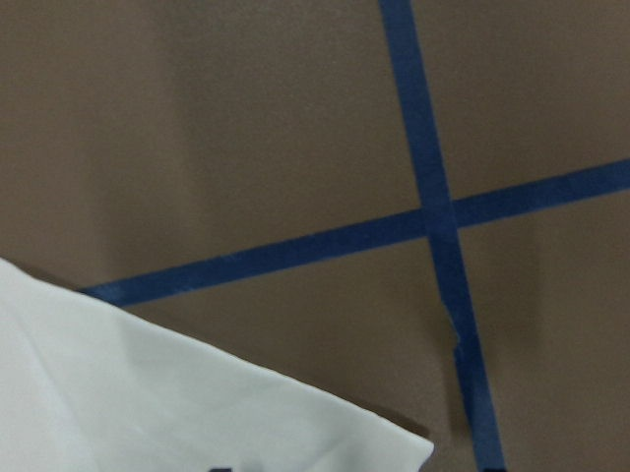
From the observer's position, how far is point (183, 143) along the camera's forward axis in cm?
16.0

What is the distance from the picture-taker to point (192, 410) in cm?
17.0

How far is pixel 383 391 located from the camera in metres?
0.170

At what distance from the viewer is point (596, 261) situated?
0.158 metres

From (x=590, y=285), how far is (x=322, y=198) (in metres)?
0.099

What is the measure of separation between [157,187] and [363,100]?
0.259ft

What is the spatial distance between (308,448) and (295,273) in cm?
6.6

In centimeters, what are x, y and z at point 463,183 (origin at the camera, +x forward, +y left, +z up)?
(15.7, -5.1, 1.8)

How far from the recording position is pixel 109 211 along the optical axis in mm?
165

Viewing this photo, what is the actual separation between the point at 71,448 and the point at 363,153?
15.8cm

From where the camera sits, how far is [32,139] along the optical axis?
0.536 feet

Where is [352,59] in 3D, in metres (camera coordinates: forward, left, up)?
(0.154, -0.012, 0.059)

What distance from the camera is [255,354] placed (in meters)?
0.171

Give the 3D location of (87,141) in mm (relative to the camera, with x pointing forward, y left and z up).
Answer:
(162, 82, 33)

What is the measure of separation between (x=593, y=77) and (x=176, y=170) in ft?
0.475

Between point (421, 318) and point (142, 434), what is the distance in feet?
0.374

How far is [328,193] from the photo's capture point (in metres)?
0.160

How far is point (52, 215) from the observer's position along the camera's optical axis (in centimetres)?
16.7
